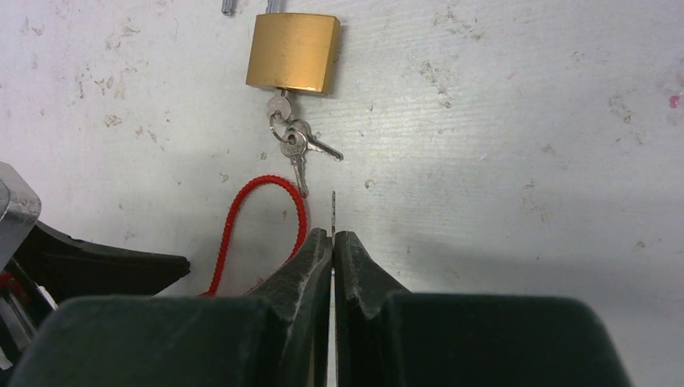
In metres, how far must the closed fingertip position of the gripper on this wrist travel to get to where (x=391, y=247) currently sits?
0.071

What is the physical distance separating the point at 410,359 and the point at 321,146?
0.644ft

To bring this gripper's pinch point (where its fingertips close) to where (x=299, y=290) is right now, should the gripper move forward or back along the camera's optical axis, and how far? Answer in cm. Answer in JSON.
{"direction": "back", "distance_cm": 6.8}

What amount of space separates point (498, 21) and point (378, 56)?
0.066 m

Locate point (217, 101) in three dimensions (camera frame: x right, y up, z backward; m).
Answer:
(-0.089, 0.066, -0.254)

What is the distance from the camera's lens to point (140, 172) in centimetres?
28.8

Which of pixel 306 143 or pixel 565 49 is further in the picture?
pixel 306 143

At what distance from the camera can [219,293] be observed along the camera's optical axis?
0.262 metres

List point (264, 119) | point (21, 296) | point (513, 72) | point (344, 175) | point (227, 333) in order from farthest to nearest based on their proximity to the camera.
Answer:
point (264, 119) > point (344, 175) > point (513, 72) > point (21, 296) > point (227, 333)

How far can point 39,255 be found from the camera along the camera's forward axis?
0.185m

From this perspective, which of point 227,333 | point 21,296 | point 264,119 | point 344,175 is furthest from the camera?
point 264,119

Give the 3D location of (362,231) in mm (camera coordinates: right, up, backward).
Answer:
(14, -24, -216)

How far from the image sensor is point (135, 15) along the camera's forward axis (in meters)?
0.282

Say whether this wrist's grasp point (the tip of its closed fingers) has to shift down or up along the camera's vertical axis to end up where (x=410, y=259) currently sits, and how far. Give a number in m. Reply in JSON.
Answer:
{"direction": "down", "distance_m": 0.021}

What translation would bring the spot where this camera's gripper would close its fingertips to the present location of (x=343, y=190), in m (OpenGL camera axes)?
(0.005, 0.020, -0.071)

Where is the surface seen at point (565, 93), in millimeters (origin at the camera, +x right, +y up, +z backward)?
(112, 49, -172)

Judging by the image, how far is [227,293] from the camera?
0.259m

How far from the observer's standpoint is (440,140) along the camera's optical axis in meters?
0.196

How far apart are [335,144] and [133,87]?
0.189 metres

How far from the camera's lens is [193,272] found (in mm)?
271

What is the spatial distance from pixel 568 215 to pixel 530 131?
0.153 ft

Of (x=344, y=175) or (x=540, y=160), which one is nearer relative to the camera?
(x=540, y=160)

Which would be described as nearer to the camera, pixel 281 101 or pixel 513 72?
pixel 513 72

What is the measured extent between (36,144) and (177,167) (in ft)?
0.620

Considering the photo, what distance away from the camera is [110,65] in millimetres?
296

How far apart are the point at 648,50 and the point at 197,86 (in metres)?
0.268

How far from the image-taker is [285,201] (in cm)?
23.6
